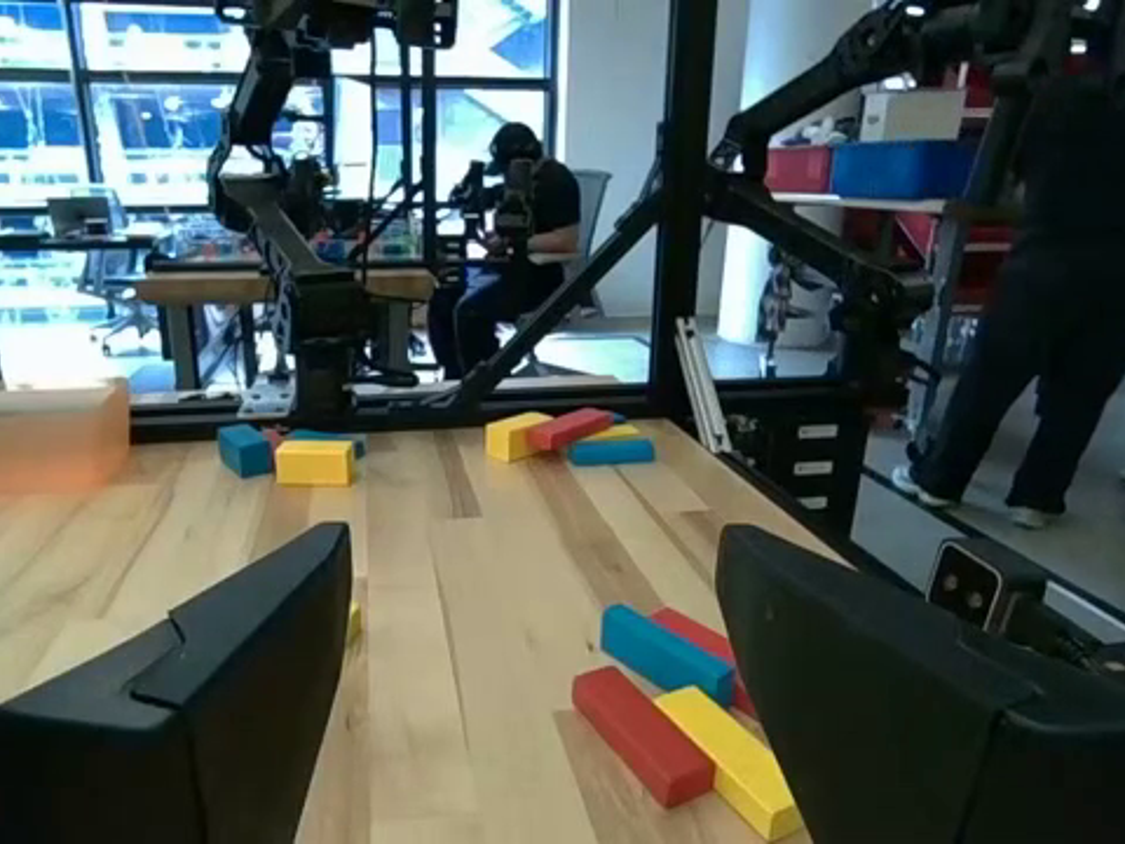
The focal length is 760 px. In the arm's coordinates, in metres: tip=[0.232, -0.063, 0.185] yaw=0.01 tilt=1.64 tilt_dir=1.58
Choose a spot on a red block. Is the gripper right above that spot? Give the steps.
Red block: at (643, 737)
Going straight down, the gripper lands: below the image
Error right in the image ≈ 0.063 m
Error up in the image ≈ 0.177 m
Image right, in the arm's axes = (cos(yaw), sin(yaw)) = (cos(0.01), sin(0.01)) = (1.000, 0.010)
Image up, in the arm's axes = (-sin(yaw), cos(yaw)) = (-0.010, 1.000)
Move = error right · image right + error up · image up = 0.063 · (1.000, 0.010) + 0.177 · (-0.010, 1.000) = (0.061, 0.178) m
Target = tip + move = (0.232, -0.063) + (0.061, 0.178) = (0.293, 0.115) m
Length of the move = √(0.061² + 0.178²) = 0.188 m
Lined up (within 0.02 m)? 0.188 ≥ 0.02, so no
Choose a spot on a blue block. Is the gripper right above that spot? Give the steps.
Blue block: at (659, 655)
Going straight down, the gripper lands: below the image
Error right in the image ≈ 0.082 m
Error up in the image ≈ 0.233 m
Image right, in the arm's axes = (cos(yaw), sin(yaw)) = (cos(0.01), sin(0.01)) = (1.000, 0.010)
Image up, in the arm's axes = (-sin(yaw), cos(yaw)) = (-0.010, 1.000)
Move = error right · image right + error up · image up = 0.082 · (1.000, 0.010) + 0.233 · (-0.010, 1.000) = (0.080, 0.234) m
Target = tip + move = (0.232, -0.063) + (0.080, 0.234) = (0.312, 0.171) m
Length of the move = √(0.080² + 0.234²) = 0.247 m
Lined up (within 0.02 m)? 0.247 ≥ 0.02, so no
